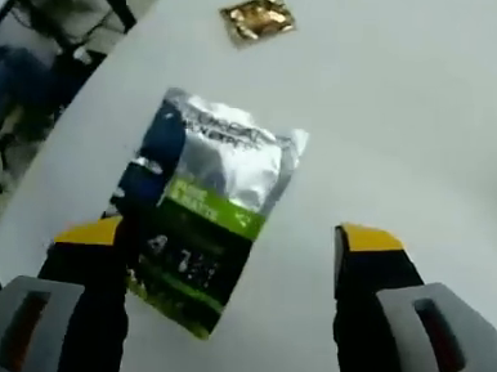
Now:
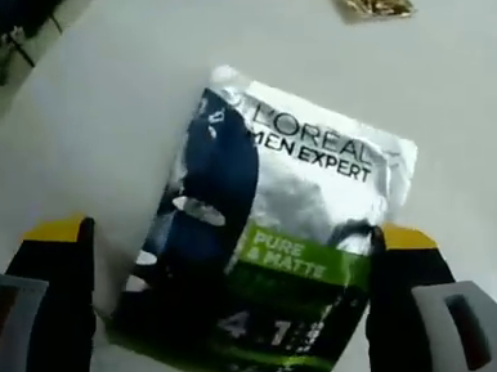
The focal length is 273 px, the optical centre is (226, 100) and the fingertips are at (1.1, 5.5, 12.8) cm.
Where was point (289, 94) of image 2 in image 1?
[210, 101]
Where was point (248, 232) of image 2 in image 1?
[173, 180]
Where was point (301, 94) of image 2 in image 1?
[215, 101]
